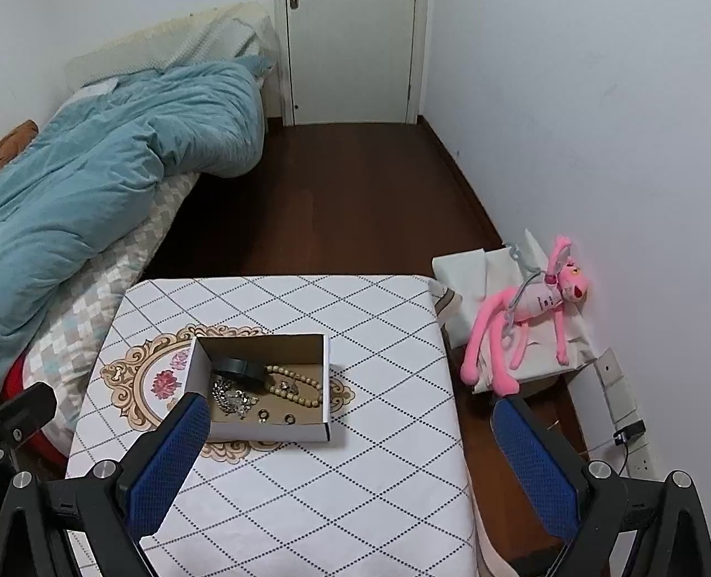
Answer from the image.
Query: What is the distance between the camera and the point at [513, 161]?
a. 49 centimeters b. 106 centimeters
Result: b
Query: Tell me how far into the scene the point at [349, 153] sits, measured from the camera.
a. 108 centimeters b. 37 centimeters c. 63 centimeters d. 186 centimeters
Result: d
Query: Which of the point at [447, 161] and the point at [175, 82] is at the greater distance from the camera?
a. the point at [175, 82] b. the point at [447, 161]
Result: b
Query: How far off is the point at [317, 323] from the point at [513, 161]?
a. 196 centimeters b. 96 centimeters
Result: b
Query: Which one is closer up, the point at [346, 65] or the point at [317, 323]?
a. the point at [346, 65] b. the point at [317, 323]
Result: b
Query: What's the camera's distance to the point at [402, 348]?
a. 23 centimeters b. 49 centimeters
Result: b
Query: If I drew a straight line from the point at [349, 153] to the point at [402, 348], how long would it be?
a. 162 centimeters b. 240 centimeters
Result: a
Query: How much is the distance from the point at [346, 65] to the point at [175, 82]?
a. 111 centimeters b. 63 centimeters
Result: a
